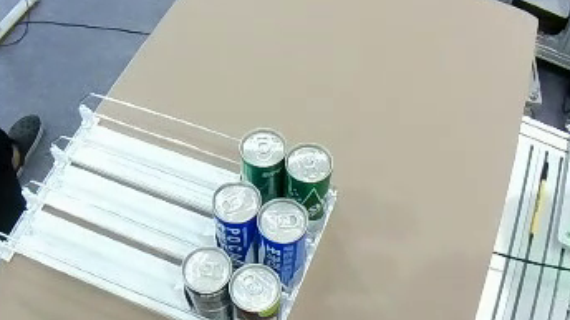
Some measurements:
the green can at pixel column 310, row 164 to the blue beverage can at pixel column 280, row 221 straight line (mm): 76
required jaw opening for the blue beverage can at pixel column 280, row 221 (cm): 4.4
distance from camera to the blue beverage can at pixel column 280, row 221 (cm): 60.0
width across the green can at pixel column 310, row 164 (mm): 44
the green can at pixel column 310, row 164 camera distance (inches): 24.8
